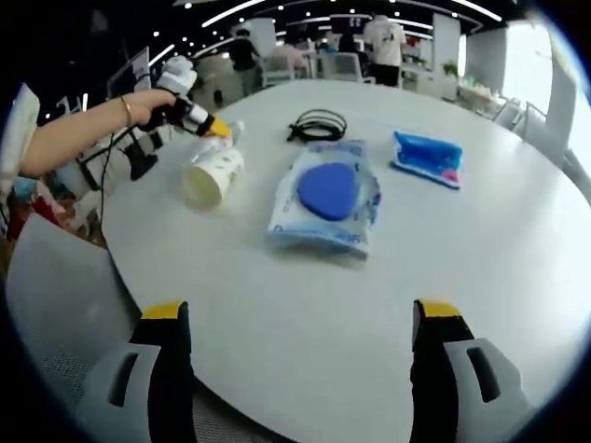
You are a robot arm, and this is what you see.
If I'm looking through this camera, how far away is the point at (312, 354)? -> 13.5 centimeters.
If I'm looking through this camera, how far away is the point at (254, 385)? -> 11.9 centimeters.
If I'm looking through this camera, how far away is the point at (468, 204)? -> 21.2 centimeters.
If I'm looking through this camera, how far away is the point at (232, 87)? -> 309.3 centimeters.
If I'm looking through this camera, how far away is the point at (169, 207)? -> 28.4 centimeters.
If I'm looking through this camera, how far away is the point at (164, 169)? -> 38.8 centimeters.
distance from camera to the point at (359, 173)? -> 26.8 centimeters.
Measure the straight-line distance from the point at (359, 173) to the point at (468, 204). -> 18.2 centimeters.
